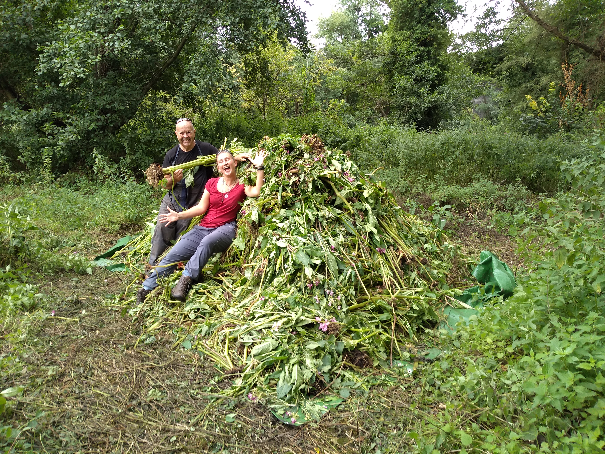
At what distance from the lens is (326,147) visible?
4.17 metres

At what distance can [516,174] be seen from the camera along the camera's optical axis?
6.73 m

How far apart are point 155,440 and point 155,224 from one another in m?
2.98

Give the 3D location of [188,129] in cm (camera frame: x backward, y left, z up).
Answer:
(-422, 123, 105)

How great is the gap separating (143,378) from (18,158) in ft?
25.5

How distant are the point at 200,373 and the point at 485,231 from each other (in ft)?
14.4

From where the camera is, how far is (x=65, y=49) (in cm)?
689

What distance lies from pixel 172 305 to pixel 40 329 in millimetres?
995

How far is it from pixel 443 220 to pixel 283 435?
3.02 m

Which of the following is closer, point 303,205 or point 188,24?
point 303,205

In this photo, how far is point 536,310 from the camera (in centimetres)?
225

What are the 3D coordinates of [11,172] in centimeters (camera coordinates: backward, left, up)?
(-829, 615, 116)

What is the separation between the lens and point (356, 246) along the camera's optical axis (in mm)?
3416

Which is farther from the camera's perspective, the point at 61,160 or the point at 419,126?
the point at 419,126

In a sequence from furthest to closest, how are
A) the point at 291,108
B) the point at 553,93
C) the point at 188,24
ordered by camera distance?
the point at 291,108 → the point at 553,93 → the point at 188,24

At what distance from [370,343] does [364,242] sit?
0.96 meters

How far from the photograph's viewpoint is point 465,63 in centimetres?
1852

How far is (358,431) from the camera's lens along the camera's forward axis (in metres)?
2.16

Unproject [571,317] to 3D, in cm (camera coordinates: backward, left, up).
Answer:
(-219, -150, -50)

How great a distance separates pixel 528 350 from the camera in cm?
220

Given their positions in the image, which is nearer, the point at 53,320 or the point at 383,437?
the point at 383,437

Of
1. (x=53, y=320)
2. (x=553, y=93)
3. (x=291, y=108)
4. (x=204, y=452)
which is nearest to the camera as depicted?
(x=204, y=452)

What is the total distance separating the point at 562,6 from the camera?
12305 millimetres
